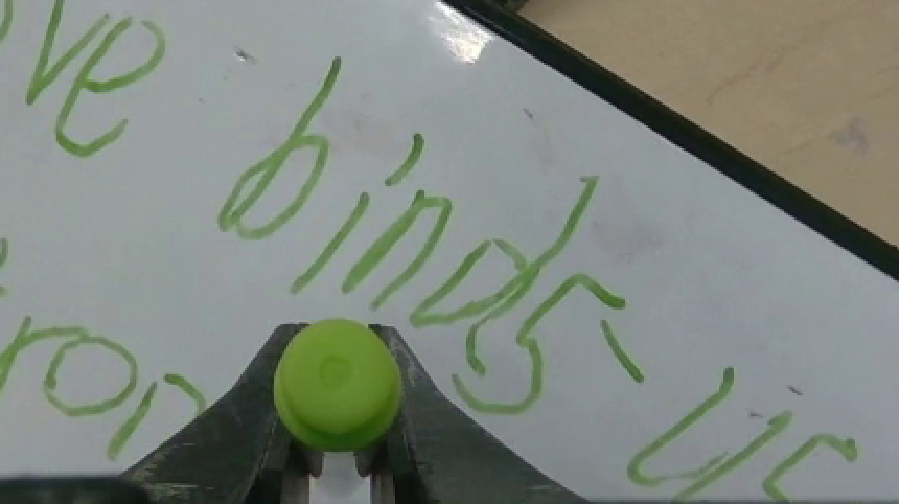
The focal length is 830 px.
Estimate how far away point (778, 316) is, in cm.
18.9
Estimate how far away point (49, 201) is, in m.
0.220
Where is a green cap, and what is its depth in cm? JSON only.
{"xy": [339, 383], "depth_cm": 10.3}
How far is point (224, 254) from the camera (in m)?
0.211
